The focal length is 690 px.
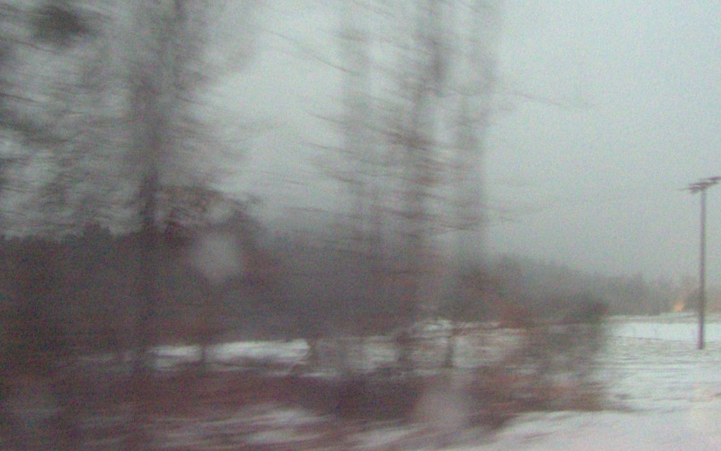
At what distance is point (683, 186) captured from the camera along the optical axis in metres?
58.0

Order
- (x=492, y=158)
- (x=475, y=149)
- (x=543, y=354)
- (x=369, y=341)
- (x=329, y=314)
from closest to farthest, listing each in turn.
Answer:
(x=475, y=149)
(x=492, y=158)
(x=369, y=341)
(x=329, y=314)
(x=543, y=354)

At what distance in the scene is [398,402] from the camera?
11.8 metres

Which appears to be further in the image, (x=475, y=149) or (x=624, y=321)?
(x=624, y=321)

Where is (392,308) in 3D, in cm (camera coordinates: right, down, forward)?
(56, 143, 1240)

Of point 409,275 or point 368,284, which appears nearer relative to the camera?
point 368,284

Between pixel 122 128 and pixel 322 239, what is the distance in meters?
7.20

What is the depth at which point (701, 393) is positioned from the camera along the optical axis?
1950cm

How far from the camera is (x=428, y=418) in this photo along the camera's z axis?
40.7ft

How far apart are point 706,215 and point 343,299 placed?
49.5 meters

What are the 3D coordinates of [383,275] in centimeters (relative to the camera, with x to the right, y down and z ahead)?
(40, 89, 1279)

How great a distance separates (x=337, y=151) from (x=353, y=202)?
221cm

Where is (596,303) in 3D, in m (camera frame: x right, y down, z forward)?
(4.99, 1.65, 15.62)

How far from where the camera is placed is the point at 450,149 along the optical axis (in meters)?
13.1

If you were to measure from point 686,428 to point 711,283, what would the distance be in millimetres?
49624

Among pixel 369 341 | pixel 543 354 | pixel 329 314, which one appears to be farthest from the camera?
pixel 543 354

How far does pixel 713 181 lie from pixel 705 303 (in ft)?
28.1

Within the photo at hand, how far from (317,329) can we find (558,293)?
518cm

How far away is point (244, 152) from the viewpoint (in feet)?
61.1

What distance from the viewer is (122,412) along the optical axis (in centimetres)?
963

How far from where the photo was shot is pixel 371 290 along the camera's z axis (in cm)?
1168

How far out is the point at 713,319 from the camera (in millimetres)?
54538

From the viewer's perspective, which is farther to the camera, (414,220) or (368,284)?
(414,220)
